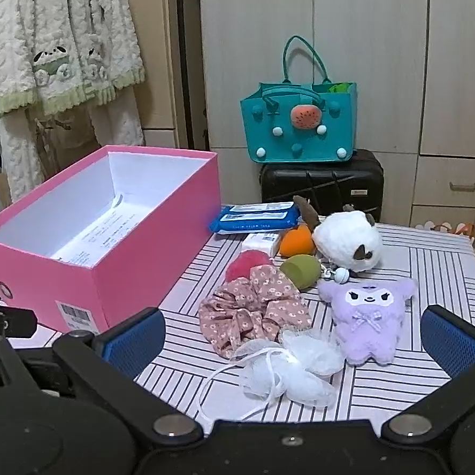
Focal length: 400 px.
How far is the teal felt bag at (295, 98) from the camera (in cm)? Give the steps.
True size ~ 30.5 cm
Edge pixels: (242, 99), (356, 98)
Apparent size = sqrt((356 - 242)**2 + (99 - 98)**2) = 114 px
Distance = focal length * true size / apparent size = 400 * 30.5 / 114 = 107.0 cm
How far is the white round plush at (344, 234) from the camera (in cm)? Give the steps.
True size ~ 7.9 cm
Edge pixels: (328, 216), (372, 267)
Apparent size = sqrt((372 - 328)**2 + (267 - 216)**2) = 67 px
Distance = focal length * true size / apparent size = 400 * 7.9 / 67 = 47.2 cm
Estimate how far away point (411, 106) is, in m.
1.16
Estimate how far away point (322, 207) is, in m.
1.11
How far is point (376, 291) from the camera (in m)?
0.39
